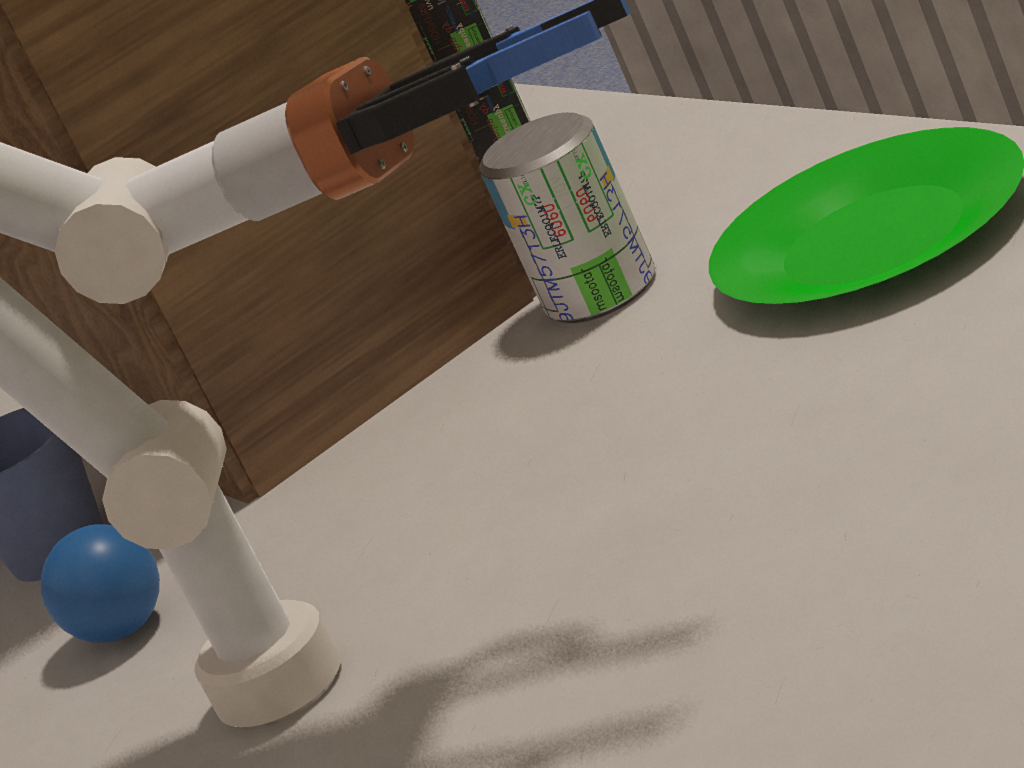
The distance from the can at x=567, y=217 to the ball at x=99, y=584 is 1.2 feet.
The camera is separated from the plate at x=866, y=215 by 5.6 feet.
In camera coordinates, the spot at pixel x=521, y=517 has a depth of 5.1 feet.
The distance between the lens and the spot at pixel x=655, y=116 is 6.6 feet.
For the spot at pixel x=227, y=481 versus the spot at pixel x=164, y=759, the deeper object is the spot at pixel x=227, y=481.
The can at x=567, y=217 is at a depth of 5.6 feet.
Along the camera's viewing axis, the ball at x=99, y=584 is 5.2 feet out.
